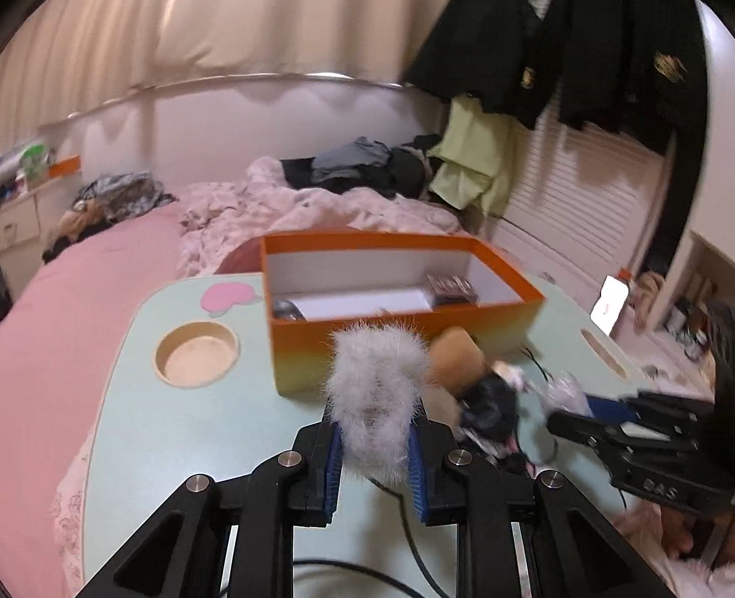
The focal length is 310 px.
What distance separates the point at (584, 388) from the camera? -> Approx. 0.246 m
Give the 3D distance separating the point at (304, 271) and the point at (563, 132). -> Approx. 0.996 m
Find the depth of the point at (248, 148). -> Approx. 1.166 m
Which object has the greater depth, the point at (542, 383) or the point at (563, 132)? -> The point at (563, 132)
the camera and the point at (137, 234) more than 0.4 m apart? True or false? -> True
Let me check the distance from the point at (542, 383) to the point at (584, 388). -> Approx. 0.058 m
